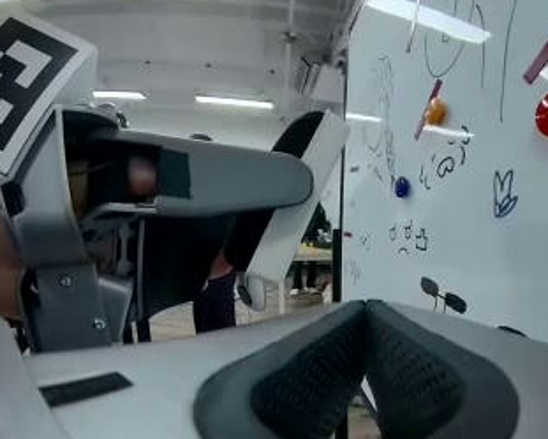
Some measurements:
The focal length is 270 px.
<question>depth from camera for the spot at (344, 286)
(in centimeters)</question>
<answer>62.7 centimetres</answer>
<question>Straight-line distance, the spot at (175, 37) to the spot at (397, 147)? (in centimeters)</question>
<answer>400.0 centimetres</answer>
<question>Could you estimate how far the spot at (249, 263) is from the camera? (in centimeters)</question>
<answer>14.4 centimetres</answer>
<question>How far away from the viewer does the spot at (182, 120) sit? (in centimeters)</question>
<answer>503.2 centimetres</answer>
